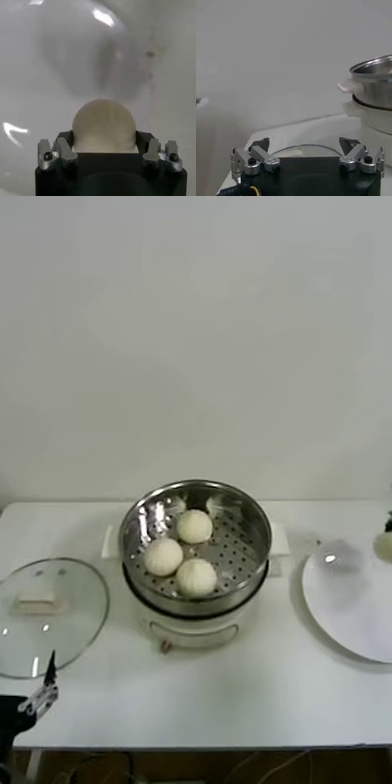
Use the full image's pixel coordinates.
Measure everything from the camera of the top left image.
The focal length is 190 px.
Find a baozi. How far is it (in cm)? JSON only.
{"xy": [103, 126], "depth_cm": 20.9}
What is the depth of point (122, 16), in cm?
29.6
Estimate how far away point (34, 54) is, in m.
0.295
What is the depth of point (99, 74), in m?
0.313
